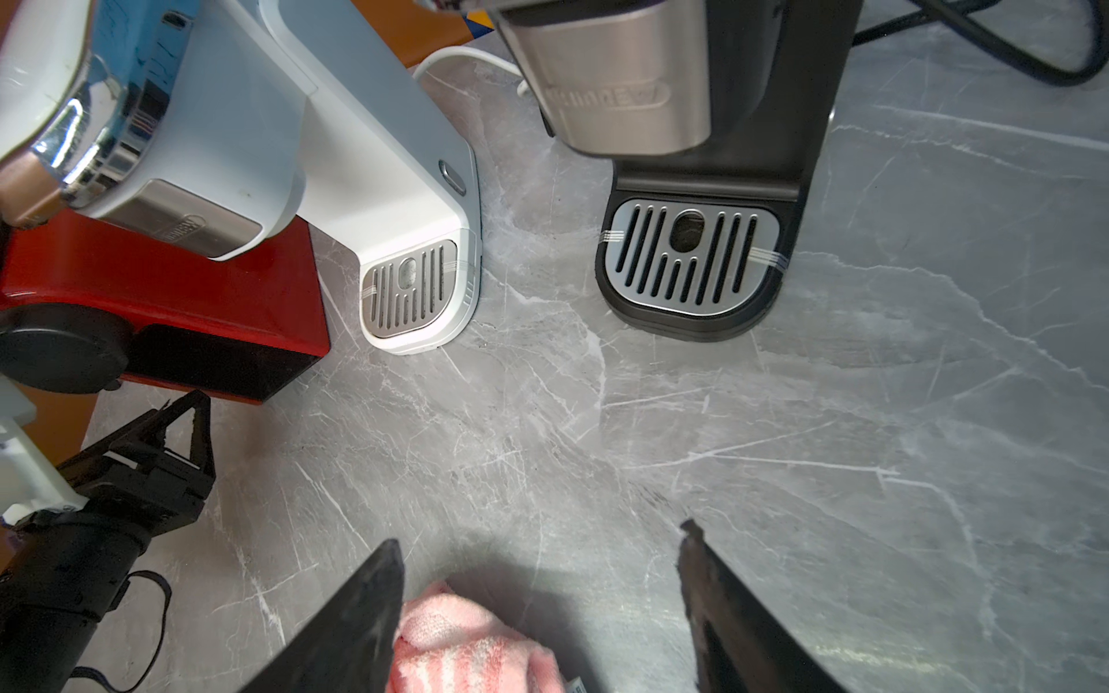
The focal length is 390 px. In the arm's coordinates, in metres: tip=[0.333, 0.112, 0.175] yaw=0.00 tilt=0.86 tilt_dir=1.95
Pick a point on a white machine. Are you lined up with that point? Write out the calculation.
White machine: at (194, 119)
Where the gripper would land if lowered straight down: (649, 510)
Error right in the image ≈ -0.148 m
Error up in the image ≈ 0.151 m
Image right, in the arm's axes = (cos(yaw), sin(yaw)) = (cos(0.00), sin(0.00)) = (1.000, 0.000)
Image up, in the arm's axes = (-sin(yaw), cos(yaw)) = (0.000, 1.000)
Move = error right · image right + error up · image up = -0.148 · (1.000, 0.000) + 0.151 · (0.000, 1.000) = (-0.148, 0.151) m
Target = tip + move = (0.333, 0.112) + (-0.148, 0.151) = (0.185, 0.263) m
Length of the move = √((-0.148)² + 0.151²) = 0.211 m
Lined up (within 0.02 m)? 0.211 ≥ 0.02, so no
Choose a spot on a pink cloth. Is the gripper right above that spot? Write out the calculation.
Pink cloth: at (456, 651)
Where the gripper would land if lowered straight down: (649, 510)
Error right in the image ≈ -0.103 m
Error up in the image ≈ -0.069 m
Image right, in the arm's axes = (cos(yaw), sin(yaw)) = (cos(0.00), sin(0.00)) = (1.000, 0.000)
Image up, in the arm's axes = (-sin(yaw), cos(yaw)) = (0.000, 1.000)
Move = error right · image right + error up · image up = -0.103 · (1.000, 0.000) + (-0.069) · (0.000, 1.000) = (-0.103, -0.069) m
Target = tip + move = (0.333, 0.112) + (-0.103, -0.069) = (0.230, 0.043) m
Length of the move = √((-0.103)² + (-0.069)²) = 0.124 m
Lined up (within 0.02 m)? 0.124 ≥ 0.02, so no
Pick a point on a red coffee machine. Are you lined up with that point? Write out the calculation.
Red coffee machine: at (117, 306)
Where the gripper would land if lowered straight down: (649, 510)
Error right in the image ≈ -0.311 m
Error up in the image ≈ 0.113 m
Image right, in the arm's axes = (cos(yaw), sin(yaw)) = (cos(0.00), sin(0.00)) = (1.000, 0.000)
Image up, in the arm's axes = (-sin(yaw), cos(yaw)) = (0.000, 1.000)
Move = error right · image right + error up · image up = -0.311 · (1.000, 0.000) + 0.113 · (0.000, 1.000) = (-0.311, 0.113) m
Target = tip + move = (0.333, 0.112) + (-0.311, 0.113) = (0.022, 0.225) m
Length of the move = √((-0.311)² + 0.113²) = 0.331 m
Lined up (within 0.02 m)? 0.331 ≥ 0.02, so no
